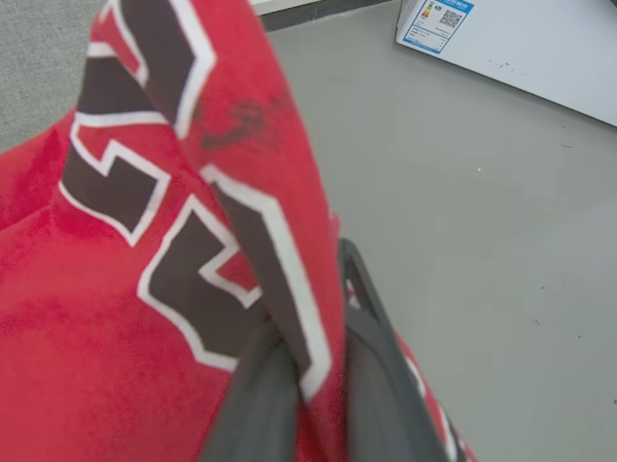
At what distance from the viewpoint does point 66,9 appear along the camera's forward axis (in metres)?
0.232

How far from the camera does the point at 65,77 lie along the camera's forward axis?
214mm

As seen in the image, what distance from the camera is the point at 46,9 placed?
229 millimetres

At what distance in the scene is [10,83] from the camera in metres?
0.204
